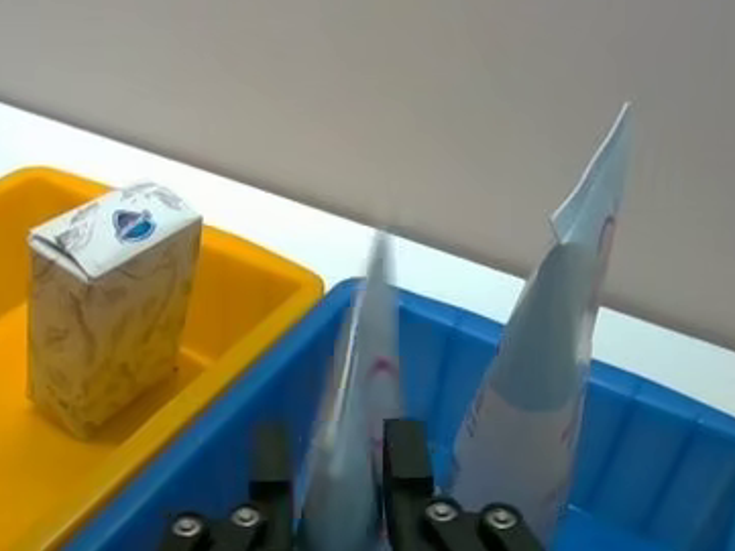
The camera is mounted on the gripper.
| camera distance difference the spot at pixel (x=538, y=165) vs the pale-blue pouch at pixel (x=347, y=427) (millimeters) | 264 |
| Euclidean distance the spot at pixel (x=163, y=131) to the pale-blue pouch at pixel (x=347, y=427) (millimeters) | 410 |
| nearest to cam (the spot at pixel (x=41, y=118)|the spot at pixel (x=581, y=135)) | spot at pixel (x=581, y=135) |
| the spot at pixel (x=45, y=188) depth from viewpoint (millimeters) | 351 |
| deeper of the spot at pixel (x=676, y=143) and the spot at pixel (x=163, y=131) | spot at pixel (x=163, y=131) |
